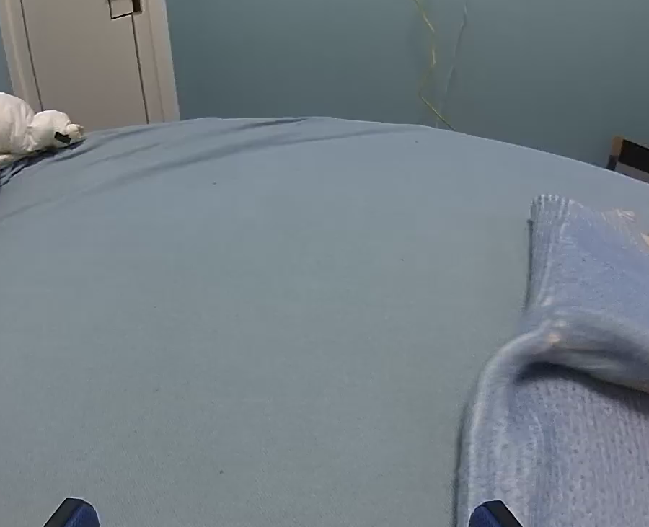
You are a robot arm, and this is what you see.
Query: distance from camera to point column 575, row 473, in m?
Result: 0.191 m.
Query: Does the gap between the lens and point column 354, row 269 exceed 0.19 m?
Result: Yes.
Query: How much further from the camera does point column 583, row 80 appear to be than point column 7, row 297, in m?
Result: 0.960 m.
